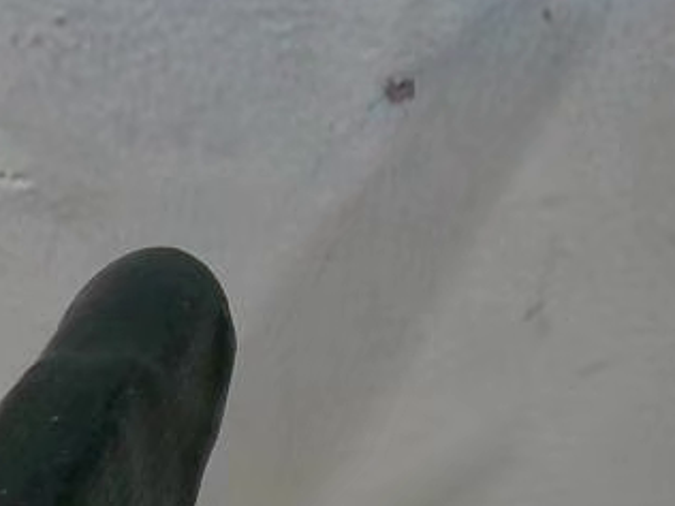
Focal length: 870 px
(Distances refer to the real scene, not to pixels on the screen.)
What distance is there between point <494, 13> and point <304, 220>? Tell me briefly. 3 inches or so.
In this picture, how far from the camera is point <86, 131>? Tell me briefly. Close to 9 inches.
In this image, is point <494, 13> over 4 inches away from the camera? yes
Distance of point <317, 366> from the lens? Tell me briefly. About 11 inches from the camera.
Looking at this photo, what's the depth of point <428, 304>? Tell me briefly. Looks like 10 inches.
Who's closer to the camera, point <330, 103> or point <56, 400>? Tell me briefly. Pretty sure it's point <56, 400>.
